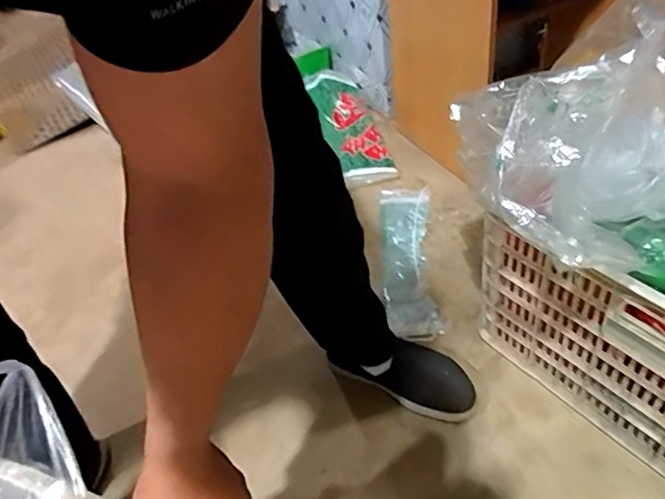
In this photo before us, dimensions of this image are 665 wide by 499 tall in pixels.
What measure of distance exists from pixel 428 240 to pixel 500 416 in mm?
411

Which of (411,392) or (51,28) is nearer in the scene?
(411,392)

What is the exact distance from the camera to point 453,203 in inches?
44.98

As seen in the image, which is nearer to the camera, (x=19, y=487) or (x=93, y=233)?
(x=19, y=487)

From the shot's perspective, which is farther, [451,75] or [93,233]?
[93,233]

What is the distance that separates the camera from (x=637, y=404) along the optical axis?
2.225 ft

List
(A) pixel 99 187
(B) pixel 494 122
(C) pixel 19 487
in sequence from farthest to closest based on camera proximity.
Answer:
(A) pixel 99 187, (B) pixel 494 122, (C) pixel 19 487

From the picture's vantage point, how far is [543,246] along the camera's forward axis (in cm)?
51.0

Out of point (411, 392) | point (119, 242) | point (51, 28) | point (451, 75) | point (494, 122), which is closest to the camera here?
point (494, 122)

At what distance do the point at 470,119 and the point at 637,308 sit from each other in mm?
322

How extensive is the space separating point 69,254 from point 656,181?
1.09 m

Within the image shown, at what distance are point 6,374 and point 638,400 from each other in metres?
0.72

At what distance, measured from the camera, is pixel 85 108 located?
1415 millimetres

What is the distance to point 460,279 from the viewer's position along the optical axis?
1020 mm

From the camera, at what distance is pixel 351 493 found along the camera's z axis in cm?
77.2

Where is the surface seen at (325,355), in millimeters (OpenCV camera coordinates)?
(-8, 182, 925)

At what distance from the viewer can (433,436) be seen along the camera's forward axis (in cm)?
79.8

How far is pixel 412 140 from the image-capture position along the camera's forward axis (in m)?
1.35

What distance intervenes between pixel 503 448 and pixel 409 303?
31.3 centimetres

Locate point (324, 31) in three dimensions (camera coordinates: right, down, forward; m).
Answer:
(-0.013, -0.586, 1.485)

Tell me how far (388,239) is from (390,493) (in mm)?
506

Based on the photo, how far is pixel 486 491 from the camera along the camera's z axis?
0.73 metres

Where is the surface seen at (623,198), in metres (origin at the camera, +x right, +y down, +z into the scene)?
(0.340, -0.060, 0.590)
